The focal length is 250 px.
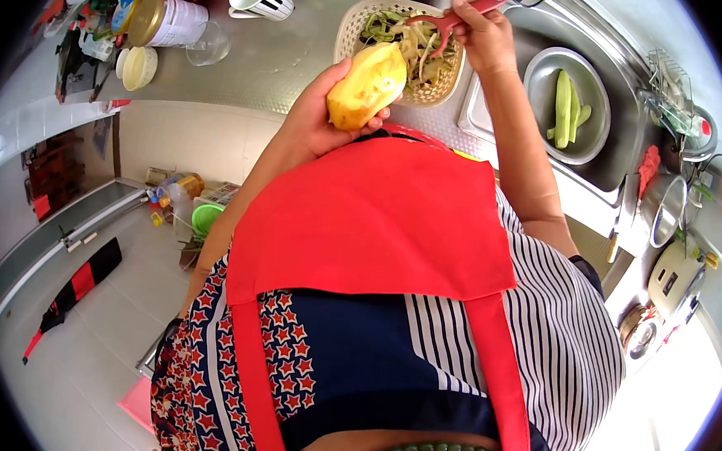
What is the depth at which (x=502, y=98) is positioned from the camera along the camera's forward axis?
247 mm

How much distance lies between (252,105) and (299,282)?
0.50 metres

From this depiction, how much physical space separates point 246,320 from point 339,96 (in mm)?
218

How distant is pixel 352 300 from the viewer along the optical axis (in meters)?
0.14

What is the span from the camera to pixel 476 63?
0.24 metres

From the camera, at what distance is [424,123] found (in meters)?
0.46

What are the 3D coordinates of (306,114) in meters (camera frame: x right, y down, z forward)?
(-0.059, -0.120, 0.251)

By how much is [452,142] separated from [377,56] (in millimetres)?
297

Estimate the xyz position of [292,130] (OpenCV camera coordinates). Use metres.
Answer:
(-0.075, -0.104, 0.259)

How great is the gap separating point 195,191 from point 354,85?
166.3 centimetres

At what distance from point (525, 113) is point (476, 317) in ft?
0.86

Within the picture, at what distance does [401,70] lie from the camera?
0.757 feet

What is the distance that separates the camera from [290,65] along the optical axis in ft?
1.42

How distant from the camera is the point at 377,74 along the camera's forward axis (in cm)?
22.2

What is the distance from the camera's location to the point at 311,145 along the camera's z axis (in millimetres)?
269

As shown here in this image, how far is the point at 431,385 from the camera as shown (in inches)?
3.96

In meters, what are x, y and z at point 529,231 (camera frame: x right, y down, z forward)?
(0.206, 0.007, 0.260)

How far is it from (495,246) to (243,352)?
16.9cm
